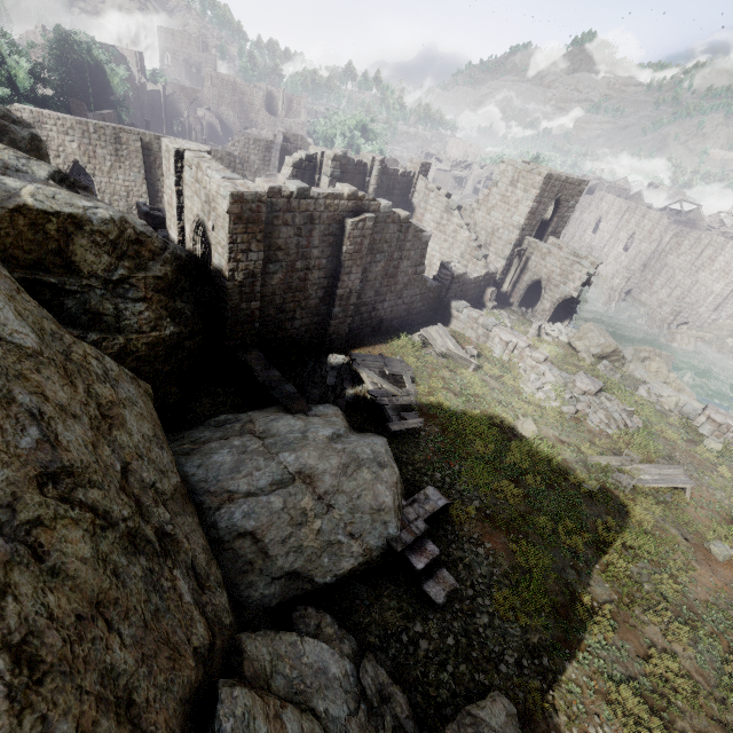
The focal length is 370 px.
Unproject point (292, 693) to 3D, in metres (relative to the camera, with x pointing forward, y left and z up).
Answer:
(6.23, 1.26, -5.56)

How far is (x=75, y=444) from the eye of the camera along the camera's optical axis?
5.41 meters

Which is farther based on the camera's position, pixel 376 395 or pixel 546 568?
pixel 376 395

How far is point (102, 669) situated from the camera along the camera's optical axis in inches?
155

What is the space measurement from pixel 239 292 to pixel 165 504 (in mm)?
8416

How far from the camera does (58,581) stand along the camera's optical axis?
4125 mm

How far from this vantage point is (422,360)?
19625 mm

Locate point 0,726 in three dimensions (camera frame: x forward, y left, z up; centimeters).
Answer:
(292, 292, -287)

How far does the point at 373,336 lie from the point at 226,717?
17634 millimetres

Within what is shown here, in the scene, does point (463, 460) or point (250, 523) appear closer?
point (250, 523)

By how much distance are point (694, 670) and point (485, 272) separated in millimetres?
21480

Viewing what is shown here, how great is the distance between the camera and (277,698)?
18.6 ft

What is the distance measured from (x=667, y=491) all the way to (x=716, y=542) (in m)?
2.24

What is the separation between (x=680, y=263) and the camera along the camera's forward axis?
43.8 metres

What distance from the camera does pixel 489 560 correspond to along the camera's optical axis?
10594mm

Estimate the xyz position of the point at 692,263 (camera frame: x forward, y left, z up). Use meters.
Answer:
(42.34, -37.65, 11.84)

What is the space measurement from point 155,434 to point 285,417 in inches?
169

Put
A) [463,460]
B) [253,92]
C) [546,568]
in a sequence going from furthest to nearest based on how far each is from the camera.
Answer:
[253,92] > [463,460] > [546,568]

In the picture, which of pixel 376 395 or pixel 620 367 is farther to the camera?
pixel 620 367

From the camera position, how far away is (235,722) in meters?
4.77

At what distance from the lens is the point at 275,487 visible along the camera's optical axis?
9625 millimetres

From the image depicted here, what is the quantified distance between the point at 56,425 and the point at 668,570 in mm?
16091

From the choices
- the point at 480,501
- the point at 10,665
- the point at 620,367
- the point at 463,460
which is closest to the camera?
the point at 10,665
